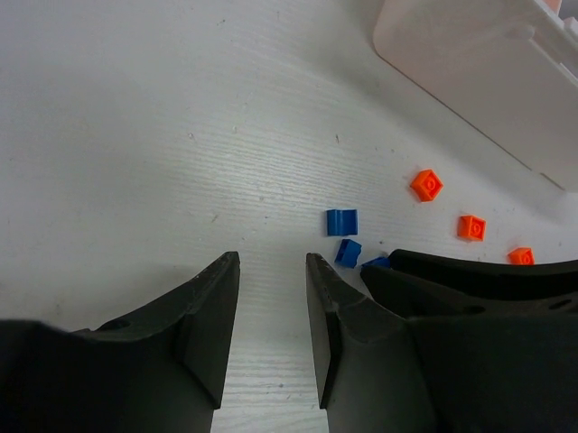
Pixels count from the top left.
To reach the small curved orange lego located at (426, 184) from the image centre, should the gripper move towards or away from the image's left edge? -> away from
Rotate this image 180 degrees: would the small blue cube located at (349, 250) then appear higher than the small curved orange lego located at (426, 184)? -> yes
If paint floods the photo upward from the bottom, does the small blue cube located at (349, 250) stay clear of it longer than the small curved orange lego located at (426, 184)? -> no
